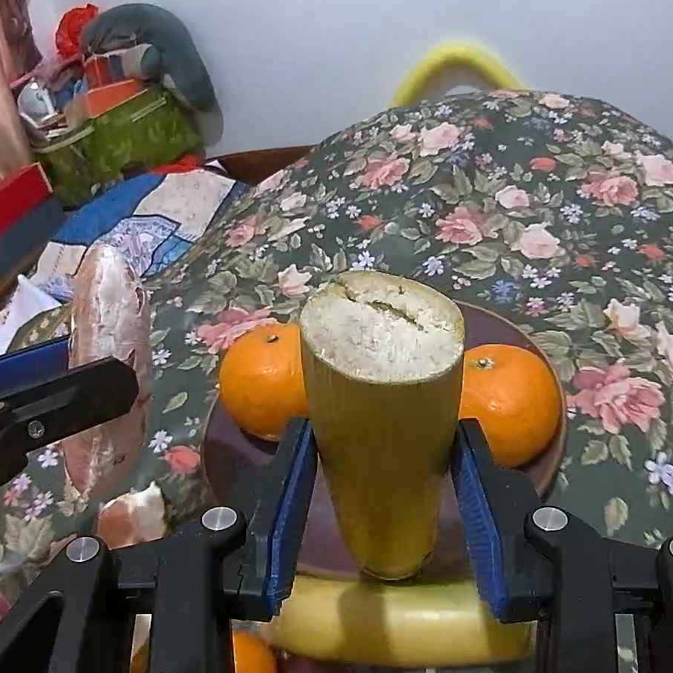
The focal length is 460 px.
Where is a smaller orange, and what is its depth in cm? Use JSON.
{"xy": [262, 386], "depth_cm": 22.0}
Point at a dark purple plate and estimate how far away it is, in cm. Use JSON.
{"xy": [228, 450], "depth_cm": 23.7}
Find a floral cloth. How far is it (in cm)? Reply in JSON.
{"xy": [551, 210], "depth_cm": 40.4}
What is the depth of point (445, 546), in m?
0.172
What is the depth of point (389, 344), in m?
0.090
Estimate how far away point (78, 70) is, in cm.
127.3
